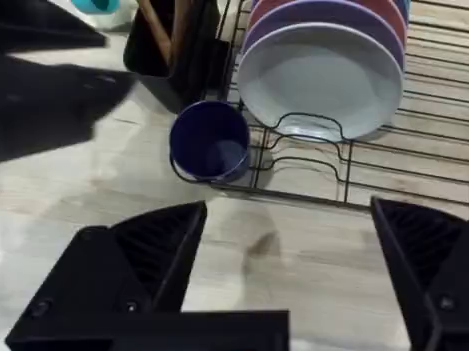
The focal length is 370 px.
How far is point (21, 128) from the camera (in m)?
0.180
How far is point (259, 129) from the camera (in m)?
0.472
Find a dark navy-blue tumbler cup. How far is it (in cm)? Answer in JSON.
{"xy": [209, 133], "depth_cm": 41.2}
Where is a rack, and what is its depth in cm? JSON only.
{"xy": [451, 160], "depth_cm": 46.8}
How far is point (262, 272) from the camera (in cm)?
42.9
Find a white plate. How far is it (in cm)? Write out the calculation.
Location: (317, 70)
Edge pixels: (239, 68), (401, 92)
Apparent size = sqrt((401 - 239)**2 + (92 - 68)**2) = 164 px
True size ~ 17.0 cm
Distance = focal length * true size / apparent size = 370 * 17.0 / 164 = 38.4 cm
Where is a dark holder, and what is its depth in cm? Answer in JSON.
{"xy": [177, 83], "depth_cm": 36.6}
